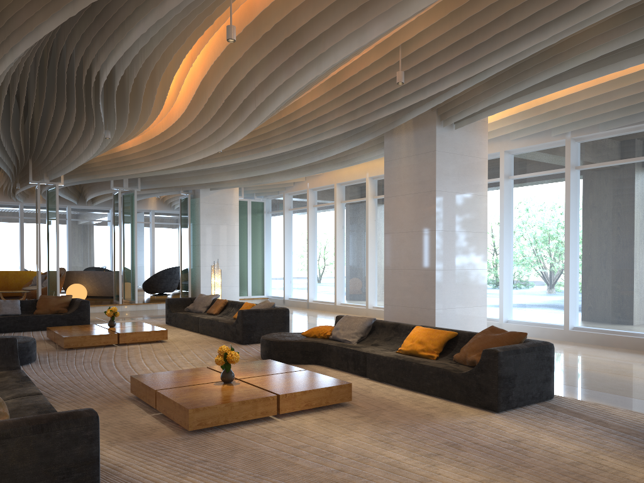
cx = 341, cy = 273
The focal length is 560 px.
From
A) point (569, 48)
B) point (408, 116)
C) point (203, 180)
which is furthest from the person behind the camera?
point (203, 180)

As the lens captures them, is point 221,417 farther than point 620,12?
No

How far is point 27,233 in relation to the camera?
2060 centimetres

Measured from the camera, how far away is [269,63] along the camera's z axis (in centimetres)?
679

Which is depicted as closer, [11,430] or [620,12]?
[11,430]

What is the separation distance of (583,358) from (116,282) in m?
12.9

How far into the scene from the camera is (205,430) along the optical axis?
452 cm

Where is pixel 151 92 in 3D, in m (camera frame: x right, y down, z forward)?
(-3.04, -2.91, 8.96)

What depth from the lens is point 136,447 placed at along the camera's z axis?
410 centimetres

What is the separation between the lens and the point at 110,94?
1011 centimetres

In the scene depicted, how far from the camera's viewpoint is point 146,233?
23.2 meters

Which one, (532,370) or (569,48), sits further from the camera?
(569,48)

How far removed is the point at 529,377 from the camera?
525 cm

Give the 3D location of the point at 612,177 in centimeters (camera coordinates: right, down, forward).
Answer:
(447, -159, 919)

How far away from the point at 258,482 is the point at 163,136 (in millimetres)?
9422

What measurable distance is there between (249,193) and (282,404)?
1392 centimetres

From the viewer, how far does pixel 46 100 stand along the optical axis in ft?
35.9

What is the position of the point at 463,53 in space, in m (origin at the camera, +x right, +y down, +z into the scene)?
(1.38, -2.48, 6.30)

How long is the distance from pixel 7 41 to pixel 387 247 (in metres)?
6.11

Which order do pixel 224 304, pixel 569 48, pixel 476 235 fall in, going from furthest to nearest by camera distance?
1. pixel 224 304
2. pixel 476 235
3. pixel 569 48

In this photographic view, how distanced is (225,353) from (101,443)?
1.36m

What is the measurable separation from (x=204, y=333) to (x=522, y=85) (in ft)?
22.5

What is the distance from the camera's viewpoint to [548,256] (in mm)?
10167
